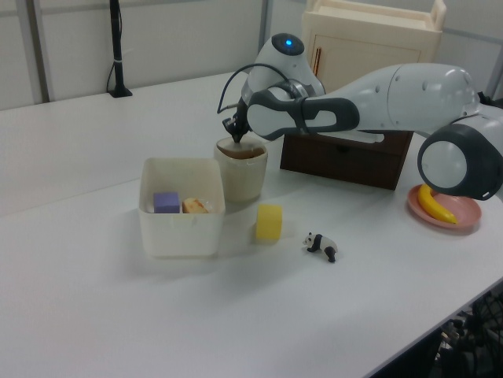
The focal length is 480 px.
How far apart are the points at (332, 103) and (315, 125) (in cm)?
5.8
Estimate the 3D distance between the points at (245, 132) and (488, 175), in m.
0.680
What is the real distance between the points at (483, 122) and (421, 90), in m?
0.100
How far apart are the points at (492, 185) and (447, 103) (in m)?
0.139
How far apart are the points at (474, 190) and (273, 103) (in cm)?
39.6
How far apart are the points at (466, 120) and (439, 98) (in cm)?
4.9
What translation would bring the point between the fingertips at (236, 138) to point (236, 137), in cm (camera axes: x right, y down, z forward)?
0.3, -0.2, -2.2
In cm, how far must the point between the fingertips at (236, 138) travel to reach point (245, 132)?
4.8
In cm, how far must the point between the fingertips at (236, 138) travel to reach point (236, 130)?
5.5
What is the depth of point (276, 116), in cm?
90.4
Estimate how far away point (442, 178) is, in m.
0.665
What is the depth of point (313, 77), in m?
0.974
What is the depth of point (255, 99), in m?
0.929
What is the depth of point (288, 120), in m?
0.890
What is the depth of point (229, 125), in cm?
115.6
